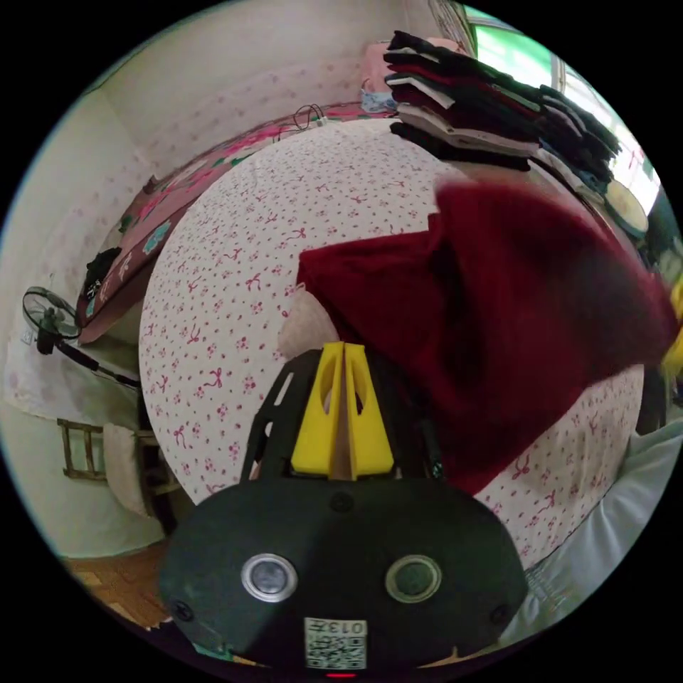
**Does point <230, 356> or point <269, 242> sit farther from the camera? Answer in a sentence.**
It's point <269, 242>.

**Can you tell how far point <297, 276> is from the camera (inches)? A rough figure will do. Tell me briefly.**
Roughly 10 in.

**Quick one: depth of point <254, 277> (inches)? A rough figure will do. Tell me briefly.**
Close to 11 in.

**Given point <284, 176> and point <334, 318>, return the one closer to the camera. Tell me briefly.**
Point <334, 318>, I think.

